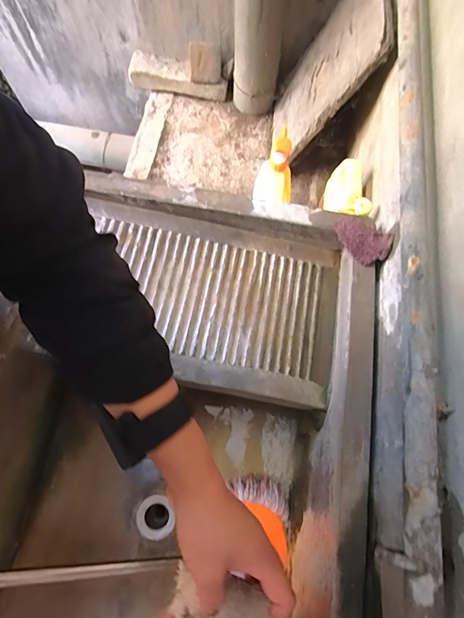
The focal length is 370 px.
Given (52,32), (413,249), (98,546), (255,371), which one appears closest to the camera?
(413,249)

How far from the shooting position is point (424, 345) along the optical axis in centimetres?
32.3

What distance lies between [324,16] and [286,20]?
0.255 feet

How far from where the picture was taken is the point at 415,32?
1.507ft

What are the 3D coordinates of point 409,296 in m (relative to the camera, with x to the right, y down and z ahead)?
(0.166, -0.011, 0.344)

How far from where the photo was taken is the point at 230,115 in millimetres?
937

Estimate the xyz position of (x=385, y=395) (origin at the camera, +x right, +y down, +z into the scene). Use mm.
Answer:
(188, 106, 447)

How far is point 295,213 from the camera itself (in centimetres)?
55.7

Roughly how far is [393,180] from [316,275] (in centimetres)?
18.3

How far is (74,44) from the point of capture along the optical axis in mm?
944

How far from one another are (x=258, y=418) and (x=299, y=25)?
32.39 inches

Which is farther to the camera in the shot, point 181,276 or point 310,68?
point 310,68

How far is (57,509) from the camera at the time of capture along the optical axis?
24.16 inches

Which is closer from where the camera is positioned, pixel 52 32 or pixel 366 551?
pixel 366 551

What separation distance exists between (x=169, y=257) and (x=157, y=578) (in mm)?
506

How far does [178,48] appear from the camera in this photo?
901mm

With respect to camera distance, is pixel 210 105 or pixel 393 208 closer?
pixel 393 208

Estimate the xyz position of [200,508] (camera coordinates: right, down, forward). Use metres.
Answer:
(-0.023, 0.147, 0.270)

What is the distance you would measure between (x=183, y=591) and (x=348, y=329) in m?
0.35

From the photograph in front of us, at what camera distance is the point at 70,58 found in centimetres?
98.6

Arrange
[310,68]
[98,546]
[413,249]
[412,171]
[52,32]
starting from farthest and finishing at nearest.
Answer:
[52,32] → [310,68] → [98,546] → [412,171] → [413,249]

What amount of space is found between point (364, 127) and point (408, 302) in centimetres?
56.3

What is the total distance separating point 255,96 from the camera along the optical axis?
0.88m
